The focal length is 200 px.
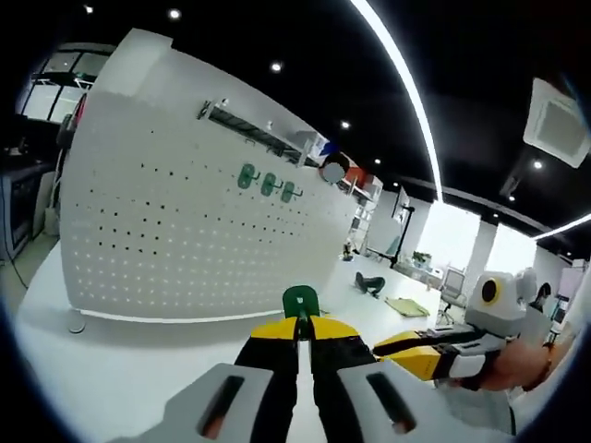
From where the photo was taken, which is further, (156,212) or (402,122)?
(402,122)

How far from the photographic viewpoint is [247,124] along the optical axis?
2.121m

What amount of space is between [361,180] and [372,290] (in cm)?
425.2

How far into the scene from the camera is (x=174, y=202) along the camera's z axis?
10.14 inches

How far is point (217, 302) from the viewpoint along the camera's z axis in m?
0.365

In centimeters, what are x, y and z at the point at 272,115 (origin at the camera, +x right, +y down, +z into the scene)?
(-44.7, -180.1, 281.5)

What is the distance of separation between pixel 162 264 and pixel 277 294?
301 millimetres

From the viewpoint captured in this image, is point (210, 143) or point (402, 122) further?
point (402, 122)

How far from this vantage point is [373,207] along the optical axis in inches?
188.06

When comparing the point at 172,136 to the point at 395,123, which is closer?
the point at 172,136

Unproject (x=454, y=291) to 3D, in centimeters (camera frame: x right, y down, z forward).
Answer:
(289.3, 122.1, 265.3)

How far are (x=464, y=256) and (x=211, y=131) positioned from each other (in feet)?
19.220

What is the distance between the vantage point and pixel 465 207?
157.64 inches

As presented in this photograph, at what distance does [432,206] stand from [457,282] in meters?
2.739

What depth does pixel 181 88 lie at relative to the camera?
5.575 ft

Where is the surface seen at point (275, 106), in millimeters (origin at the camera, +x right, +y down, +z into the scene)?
(-407, -1978, 2791)

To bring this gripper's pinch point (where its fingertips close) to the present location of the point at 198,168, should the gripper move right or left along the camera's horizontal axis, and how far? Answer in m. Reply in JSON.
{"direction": "left", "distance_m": 0.157}

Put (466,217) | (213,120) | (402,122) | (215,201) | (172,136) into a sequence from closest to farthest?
(172,136)
(215,201)
(213,120)
(402,122)
(466,217)

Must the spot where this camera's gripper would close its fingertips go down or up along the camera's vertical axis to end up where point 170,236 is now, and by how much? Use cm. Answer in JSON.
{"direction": "up", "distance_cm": 3.3}

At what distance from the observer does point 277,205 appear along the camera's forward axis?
1.303 ft

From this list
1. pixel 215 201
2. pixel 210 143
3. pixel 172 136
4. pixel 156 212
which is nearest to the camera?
pixel 172 136

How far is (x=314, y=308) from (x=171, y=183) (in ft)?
0.875

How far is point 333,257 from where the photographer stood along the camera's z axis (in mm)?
611

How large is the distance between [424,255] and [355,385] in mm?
4210

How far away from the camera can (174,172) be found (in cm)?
24.2

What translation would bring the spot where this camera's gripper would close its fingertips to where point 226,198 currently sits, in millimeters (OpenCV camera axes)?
(-124, -97, 194)

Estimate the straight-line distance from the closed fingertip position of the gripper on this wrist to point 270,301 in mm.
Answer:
386
